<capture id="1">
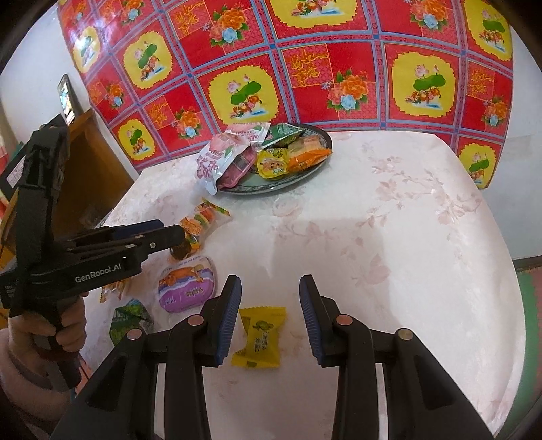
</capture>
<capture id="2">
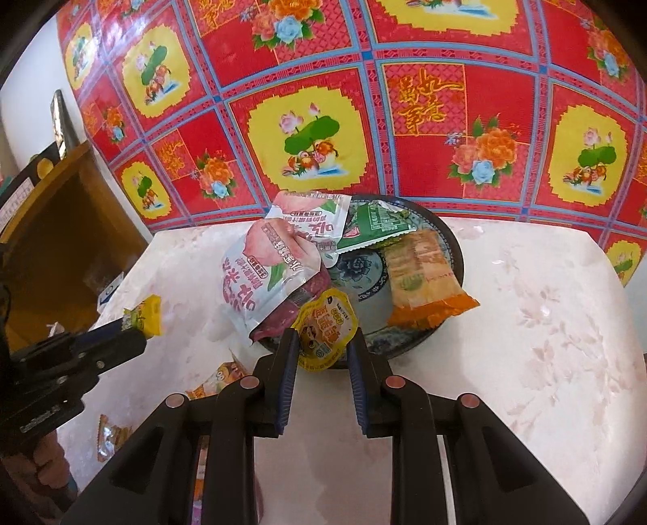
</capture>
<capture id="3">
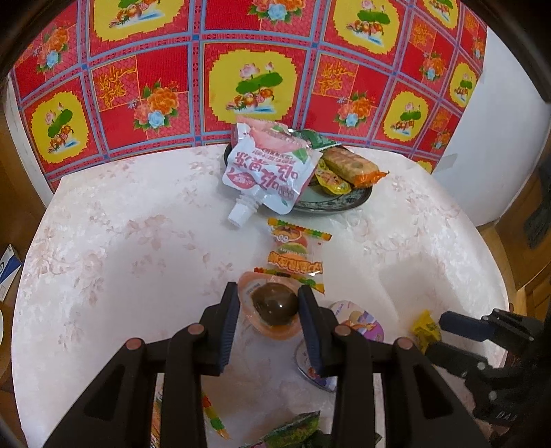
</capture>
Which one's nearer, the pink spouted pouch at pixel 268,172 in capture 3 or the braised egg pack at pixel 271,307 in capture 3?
The braised egg pack.
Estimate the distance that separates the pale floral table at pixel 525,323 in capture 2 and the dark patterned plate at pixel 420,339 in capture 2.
Approximately 8.4cm.
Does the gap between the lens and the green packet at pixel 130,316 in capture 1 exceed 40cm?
Nope.
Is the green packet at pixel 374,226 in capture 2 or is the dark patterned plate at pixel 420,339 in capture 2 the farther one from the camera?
The green packet.
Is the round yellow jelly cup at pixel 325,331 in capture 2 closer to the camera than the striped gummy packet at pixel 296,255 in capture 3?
Yep.
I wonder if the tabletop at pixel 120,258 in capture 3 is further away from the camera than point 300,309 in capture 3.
Yep.
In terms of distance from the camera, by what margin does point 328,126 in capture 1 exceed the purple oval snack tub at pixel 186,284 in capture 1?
Approximately 13.7cm.
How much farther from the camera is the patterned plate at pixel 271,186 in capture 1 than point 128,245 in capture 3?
7.7cm.
